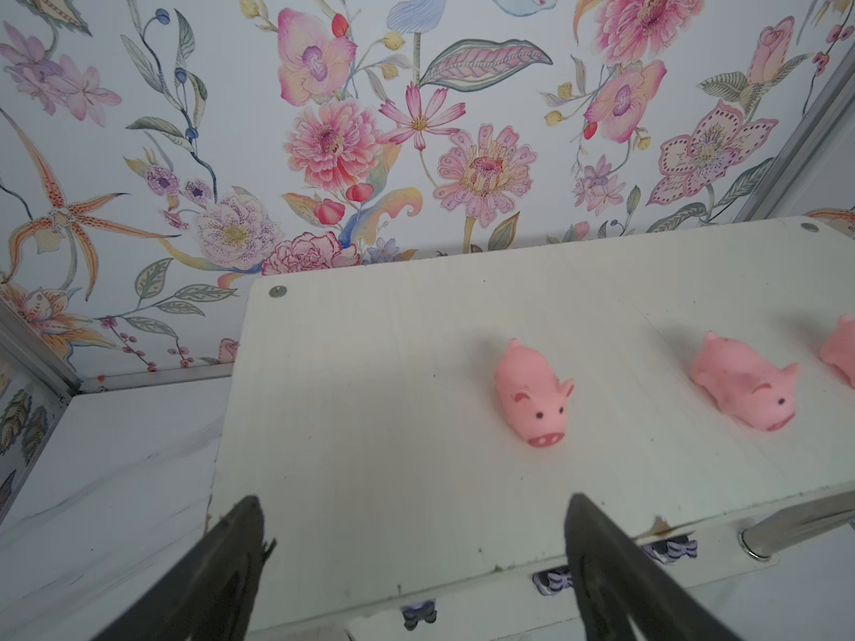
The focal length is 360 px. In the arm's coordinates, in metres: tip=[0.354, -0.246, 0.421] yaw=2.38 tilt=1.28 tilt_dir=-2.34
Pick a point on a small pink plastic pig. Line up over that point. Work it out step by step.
Small pink plastic pig: pixel (533, 392)
Where the gripper would land: (407, 585)
Gap right in the picture ≈ 0.058 m
Gap up in the picture ≈ 0.065 m
Picture right, in the arm's axes = (cos(yaw), sin(yaw)) = (cos(2.38), sin(2.38)) = (-0.724, 0.690)
Picture up, in the arm's axes = (-sin(yaw), cos(yaw)) = (-0.690, -0.724)
Move = gap right × picture right + gap up × picture up = 0.058 × (-0.724, 0.690) + 0.065 × (-0.690, -0.724) = (-0.087, -0.007) m
New position = tip + move = (0.354, -0.246) + (-0.087, -0.007) = (0.267, -0.253) m
Length of the move = √((-0.087)² + (-0.007)²) = 0.087 m
Already lined up (within 0.02 m)? 0.087 ≥ 0.02, so no
